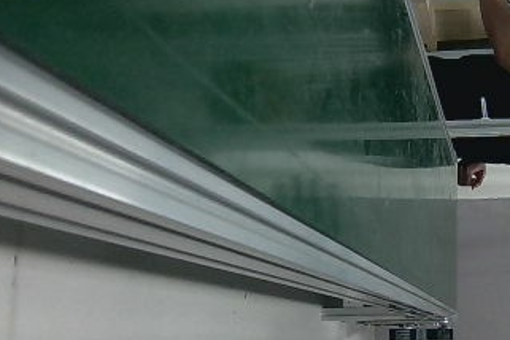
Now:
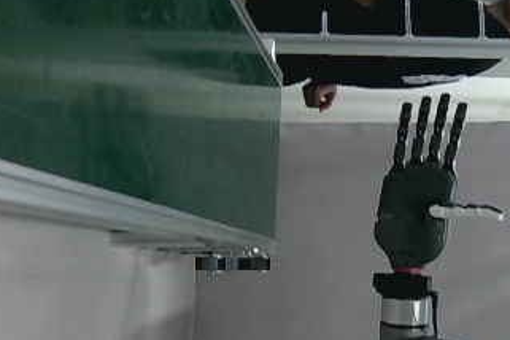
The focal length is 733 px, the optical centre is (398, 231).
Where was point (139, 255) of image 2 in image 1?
[340, 327]
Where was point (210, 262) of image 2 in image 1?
[402, 333]
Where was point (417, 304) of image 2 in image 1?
out of view
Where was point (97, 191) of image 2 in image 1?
[394, 280]
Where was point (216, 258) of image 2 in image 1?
[408, 329]
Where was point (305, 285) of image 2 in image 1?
out of view
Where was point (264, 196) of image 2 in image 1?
[453, 272]
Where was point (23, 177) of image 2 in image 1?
[372, 274]
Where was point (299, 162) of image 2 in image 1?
[466, 238]
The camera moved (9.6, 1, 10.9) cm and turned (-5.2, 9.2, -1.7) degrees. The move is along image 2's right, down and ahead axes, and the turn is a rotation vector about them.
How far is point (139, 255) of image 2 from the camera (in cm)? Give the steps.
In image 1: (340, 327)
Lens distortion: small
Without the rotation = (340, 327) rotated by (5.2, -9.2, 1.7) degrees = (218, 258)
Shift in x = 218 - 139 = 79 px
Pixels from centre = 218 - 398 = -180 px
Depth = (focal length × move right - pixels from centre × move ahead) / shift = (733 × 9.6 - (-180) × 10.9) / 79 = (7036.8 - (-1962)) / 79 = 8998.8 / 79 = 113.9 cm
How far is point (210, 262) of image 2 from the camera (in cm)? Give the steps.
In image 1: (402, 333)
Lens distortion: small
Without the rotation = (402, 333) rotated by (5.2, -9.2, 1.7) degrees = (282, 265)
Shift in x = 282 - 210 = 72 px
Pixels from centre = 282 - 398 = -116 px
Depth = (focal length × move right - pixels from centre × move ahead) / shift = (733 × 9.6 - (-116) × 10.9) / 72 = (7036.8 - (-1264.4)) / 72 = 8301.2 / 72 = 115.3 cm
